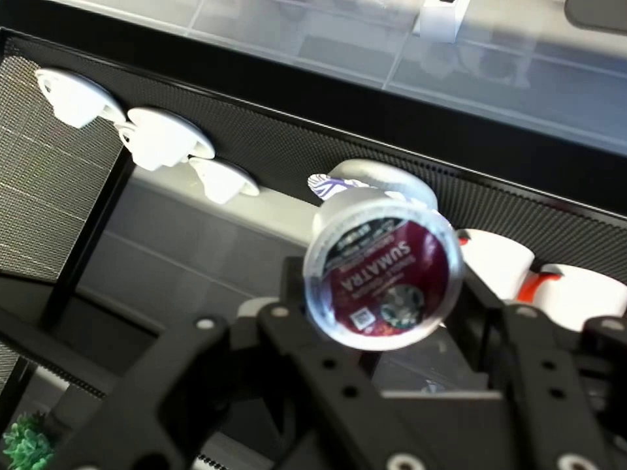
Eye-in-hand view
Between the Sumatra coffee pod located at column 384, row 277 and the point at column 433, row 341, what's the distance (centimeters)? 56.8 centimeters.
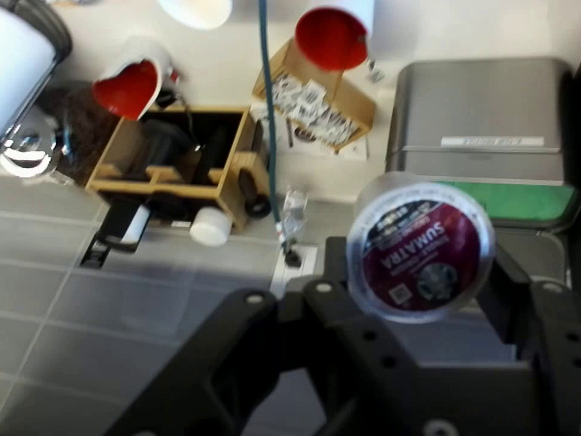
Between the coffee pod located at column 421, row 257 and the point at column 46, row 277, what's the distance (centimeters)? 93.7 centimeters.
